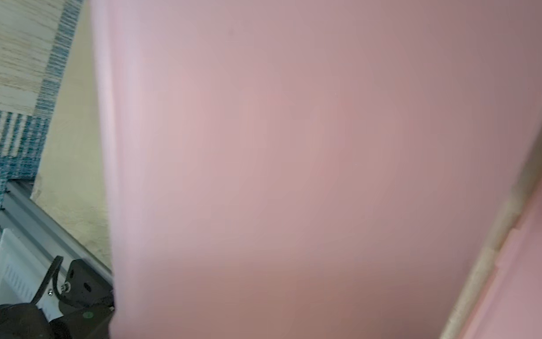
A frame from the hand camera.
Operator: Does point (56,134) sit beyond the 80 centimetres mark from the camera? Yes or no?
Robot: No
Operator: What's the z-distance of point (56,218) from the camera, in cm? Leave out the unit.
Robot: 43.0
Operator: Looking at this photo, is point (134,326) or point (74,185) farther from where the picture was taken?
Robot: point (74,185)
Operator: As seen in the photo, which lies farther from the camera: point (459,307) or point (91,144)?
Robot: point (91,144)
